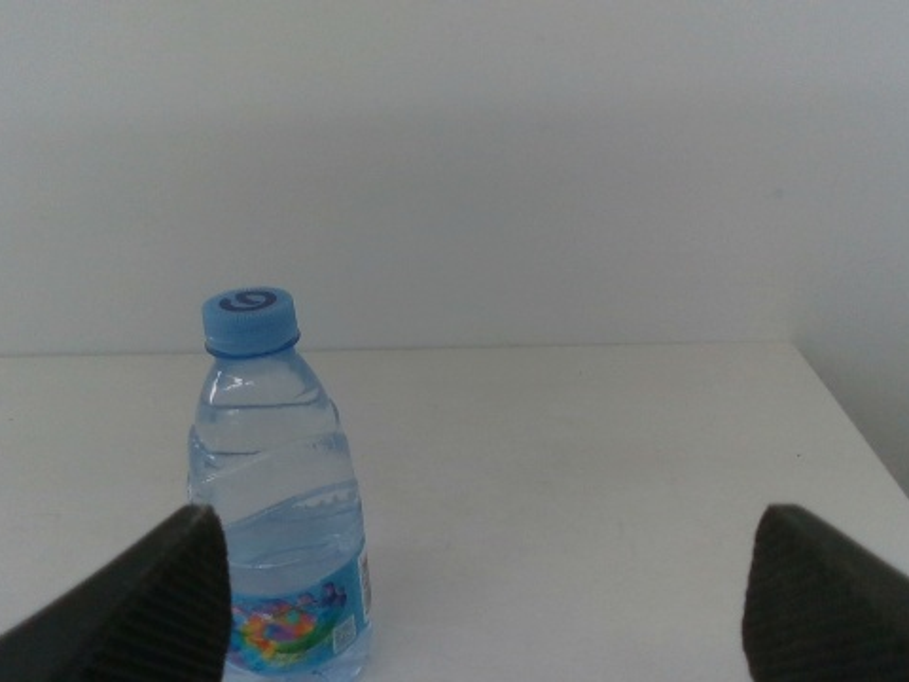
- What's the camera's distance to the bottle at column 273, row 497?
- I'd estimate 31 centimeters.
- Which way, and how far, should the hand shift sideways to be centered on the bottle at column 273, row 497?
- It's 7 centimeters to the left.
